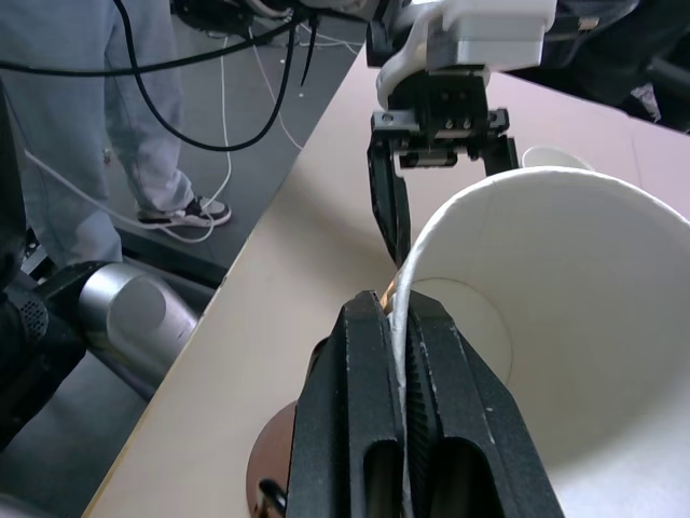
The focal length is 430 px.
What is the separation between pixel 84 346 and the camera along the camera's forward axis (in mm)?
457

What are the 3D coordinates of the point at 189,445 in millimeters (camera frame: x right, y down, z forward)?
(-94, 117, 266)

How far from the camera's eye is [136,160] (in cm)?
108.4

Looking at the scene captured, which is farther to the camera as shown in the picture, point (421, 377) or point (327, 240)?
point (327, 240)

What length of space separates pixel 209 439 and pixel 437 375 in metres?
0.25

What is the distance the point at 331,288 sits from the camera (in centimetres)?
34.8

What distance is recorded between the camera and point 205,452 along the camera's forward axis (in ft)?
0.87

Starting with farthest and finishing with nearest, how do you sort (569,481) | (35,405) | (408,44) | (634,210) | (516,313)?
(35,405)
(408,44)
(516,313)
(569,481)
(634,210)

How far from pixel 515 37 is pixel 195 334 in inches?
10.51

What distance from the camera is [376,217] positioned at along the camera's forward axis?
233 mm

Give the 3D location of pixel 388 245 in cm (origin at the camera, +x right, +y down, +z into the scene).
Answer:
(2.6, -0.7, 22.9)

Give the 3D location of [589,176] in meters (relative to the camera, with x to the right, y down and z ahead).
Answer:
(0.050, -0.017, 0.085)

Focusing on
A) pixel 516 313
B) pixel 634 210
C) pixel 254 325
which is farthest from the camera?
pixel 254 325

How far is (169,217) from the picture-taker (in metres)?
1.32

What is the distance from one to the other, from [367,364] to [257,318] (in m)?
0.27

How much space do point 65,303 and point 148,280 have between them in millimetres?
86

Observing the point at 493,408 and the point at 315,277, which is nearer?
the point at 493,408

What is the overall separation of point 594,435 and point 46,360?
0.49 metres

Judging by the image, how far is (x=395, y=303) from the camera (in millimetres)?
77

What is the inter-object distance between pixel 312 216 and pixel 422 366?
1.083 feet

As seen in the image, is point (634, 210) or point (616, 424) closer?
point (634, 210)

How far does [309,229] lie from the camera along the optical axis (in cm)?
38.1

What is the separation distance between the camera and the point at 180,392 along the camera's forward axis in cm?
28.5
